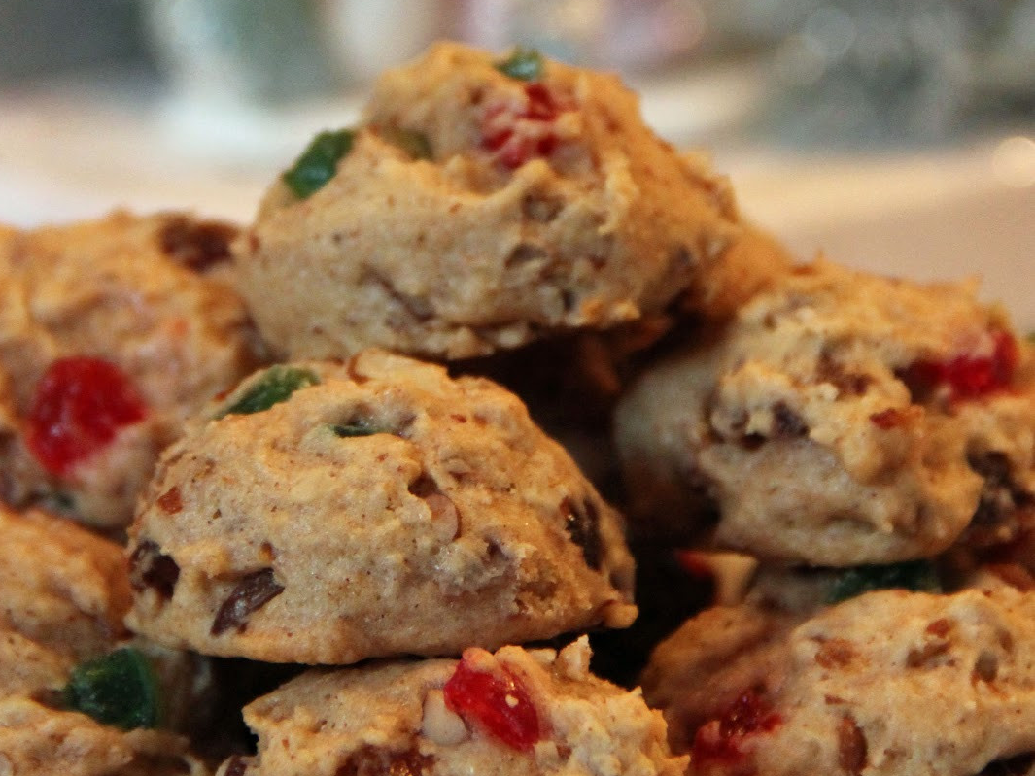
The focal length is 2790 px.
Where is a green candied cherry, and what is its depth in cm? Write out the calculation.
Location: (884, 581)
Edges: (828, 589), (937, 574)
Size in pixels = sqrt((937 - 828)**2 + (589 - 574)**2) = 110 px
Actual size ~ 1.2 cm
Distance = focal length * actual size / size in pixels = 2790 * 1.2 / 110 = 30.4 cm
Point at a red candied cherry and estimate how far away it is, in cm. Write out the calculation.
Location: (79, 411)
Edges: (34, 457), (120, 369)
Size in pixels = sqrt((120 - 34)**2 + (457 - 369)**2) = 123 px
Actual size ~ 1.5 cm
Distance = focal length * actual size / size in pixels = 2790 * 1.5 / 123 = 34.0 cm
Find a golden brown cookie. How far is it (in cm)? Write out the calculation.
Location: (373, 520)
Edges: (135, 520), (620, 529)
Size in pixels = sqrt((620 - 135)**2 + (529 - 520)**2) = 485 px
Actual size ~ 5.0 cm
Distance = focal length * actual size / size in pixels = 2790 * 5.0 / 485 = 28.8 cm
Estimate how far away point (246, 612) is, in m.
0.29
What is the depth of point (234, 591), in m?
0.29
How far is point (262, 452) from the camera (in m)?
0.29
